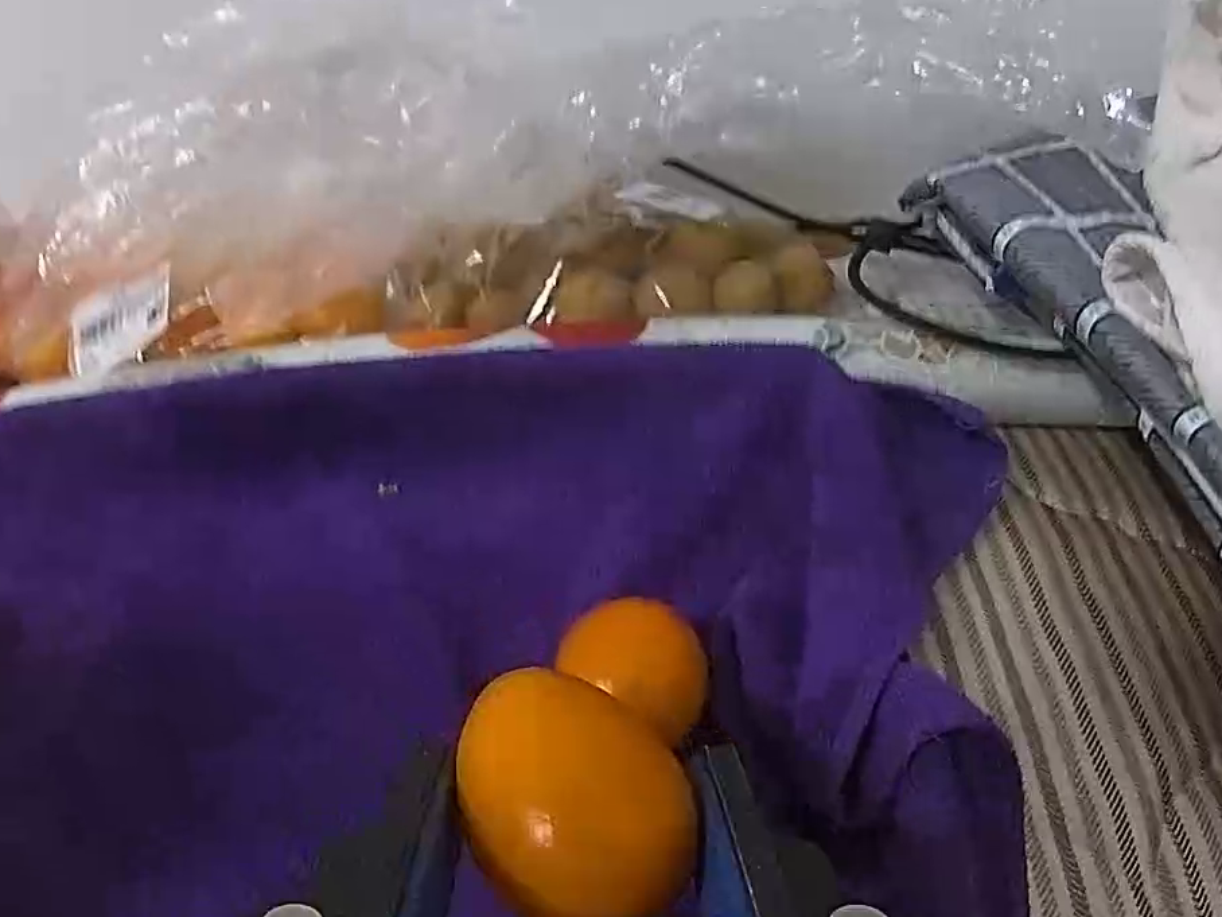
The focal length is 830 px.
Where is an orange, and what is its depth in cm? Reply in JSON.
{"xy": [576, 809], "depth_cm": 9.9}
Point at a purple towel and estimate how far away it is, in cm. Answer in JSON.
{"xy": [218, 597], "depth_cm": 21.5}
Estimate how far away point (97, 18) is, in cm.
28.0
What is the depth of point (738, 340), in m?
0.226
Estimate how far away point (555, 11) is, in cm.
28.1
